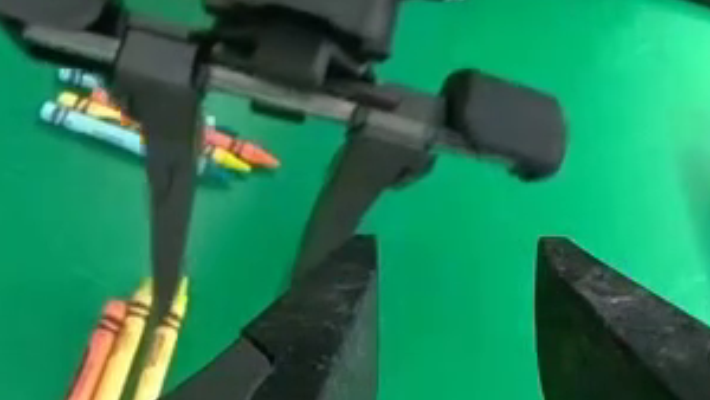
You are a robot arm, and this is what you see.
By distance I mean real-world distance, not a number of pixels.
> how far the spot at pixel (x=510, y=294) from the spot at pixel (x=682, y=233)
12.6 cm
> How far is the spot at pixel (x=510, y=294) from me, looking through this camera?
36.5 cm
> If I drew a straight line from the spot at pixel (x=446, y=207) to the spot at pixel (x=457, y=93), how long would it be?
14.7 cm
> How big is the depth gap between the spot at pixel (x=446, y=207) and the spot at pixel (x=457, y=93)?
14.2 cm
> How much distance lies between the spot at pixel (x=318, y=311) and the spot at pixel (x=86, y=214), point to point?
27.5 cm
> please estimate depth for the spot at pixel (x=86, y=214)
33.3 cm
